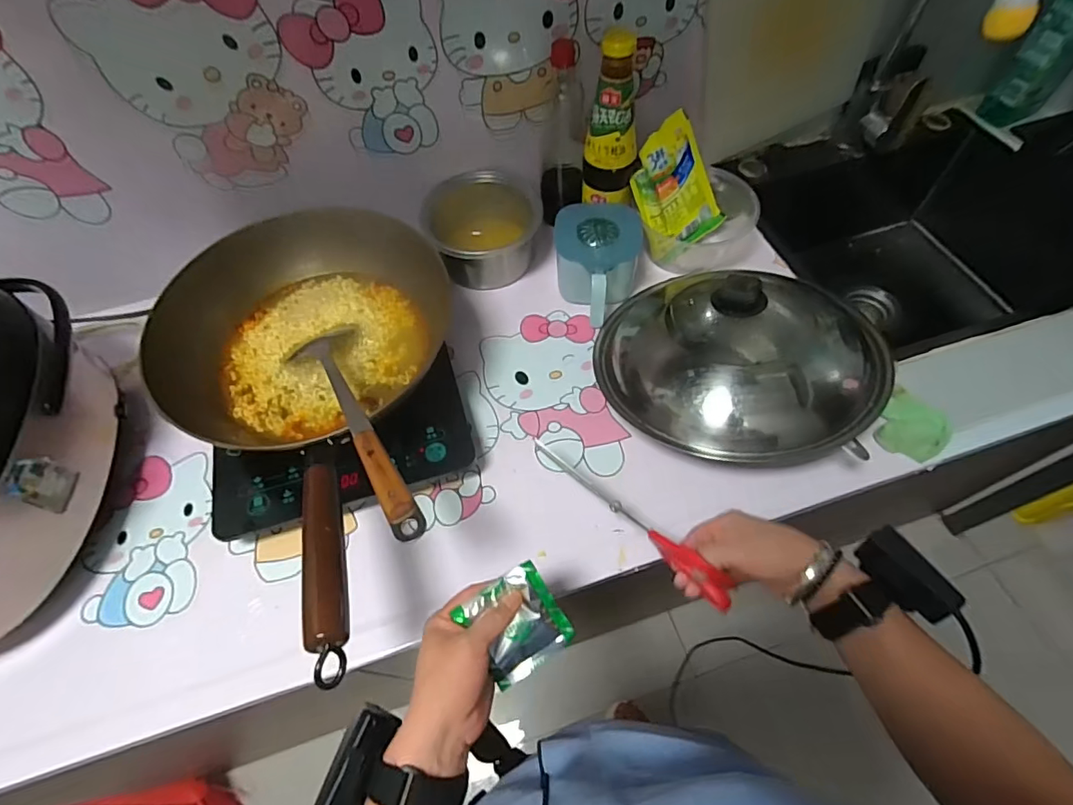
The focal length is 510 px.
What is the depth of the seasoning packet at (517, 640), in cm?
40.4
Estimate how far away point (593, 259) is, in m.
0.64
